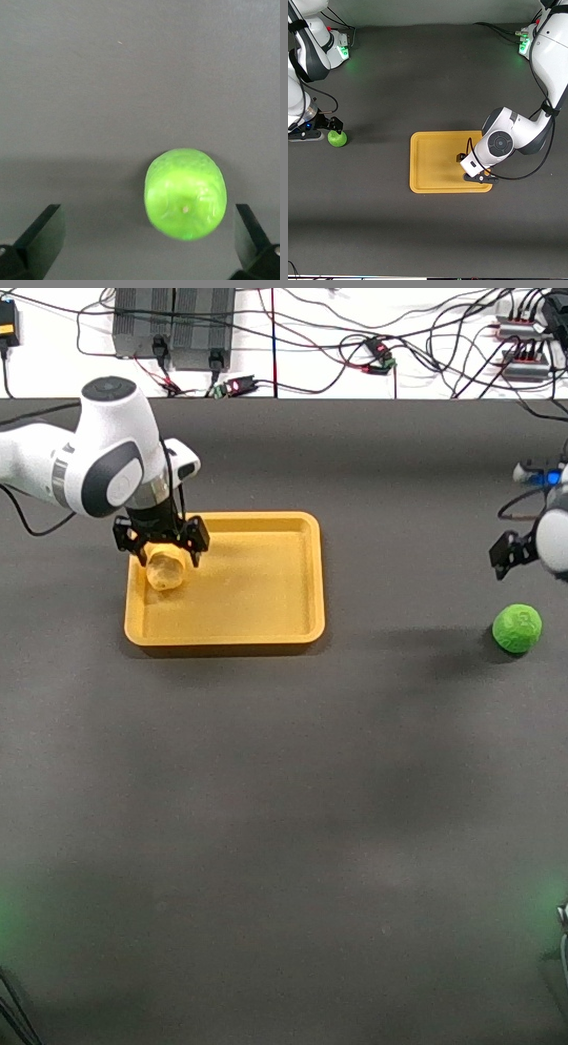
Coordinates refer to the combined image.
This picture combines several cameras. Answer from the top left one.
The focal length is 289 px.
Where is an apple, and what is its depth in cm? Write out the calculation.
Pixel: (186, 194)
Edges: (185, 148), (185, 240)
Size in the image = 240 − 148 = 92 px
Actual size ≈ 7.5 cm
Depth = focal length × actual size / size in the image = 289 × 7.5 / 92 = 23.6 cm
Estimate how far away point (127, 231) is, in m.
0.301
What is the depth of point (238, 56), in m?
0.282
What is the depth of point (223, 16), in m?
0.279
